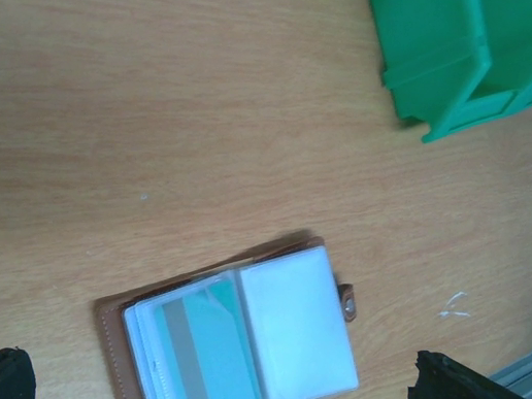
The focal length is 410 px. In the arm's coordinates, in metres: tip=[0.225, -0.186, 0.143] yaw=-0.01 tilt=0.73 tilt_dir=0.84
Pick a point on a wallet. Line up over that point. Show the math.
Wallet: pixel (206, 353)
Where the gripper would land: (91, 310)
Offset right in the image ≈ 0.062 m
Offset up in the image ≈ -0.026 m
Image right, in the arm's axes = (cos(yaw), sin(yaw)) = (cos(-0.01), sin(-0.01)) = (1.000, -0.010)
Image up, in the arm's axes = (-sin(yaw), cos(yaw)) = (0.010, 1.000)
Move = offset right × image right + offset up × image up = 0.062 × (1.000, -0.010) + (-0.026) × (0.010, 1.000) = (0.062, -0.027) m
Target = tip + move = (0.225, -0.186) + (0.062, -0.027) = (0.287, -0.213) m
Distance to move = √(0.062² + (-0.027)²) = 0.068 m
Lined up before the move (within 0.02 m)? 0.068 ≥ 0.02, so no
